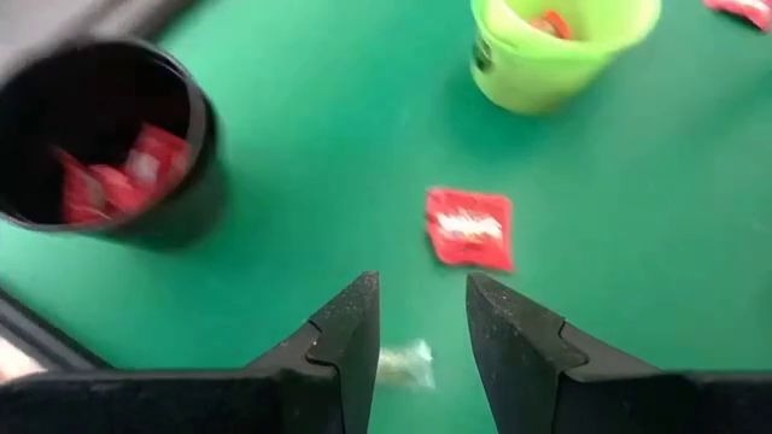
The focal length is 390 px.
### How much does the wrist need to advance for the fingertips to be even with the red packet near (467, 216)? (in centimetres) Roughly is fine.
25

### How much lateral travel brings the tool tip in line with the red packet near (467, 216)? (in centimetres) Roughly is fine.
right: 6

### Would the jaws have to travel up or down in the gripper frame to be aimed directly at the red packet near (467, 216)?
down

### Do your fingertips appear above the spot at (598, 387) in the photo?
yes

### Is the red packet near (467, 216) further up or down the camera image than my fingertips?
up

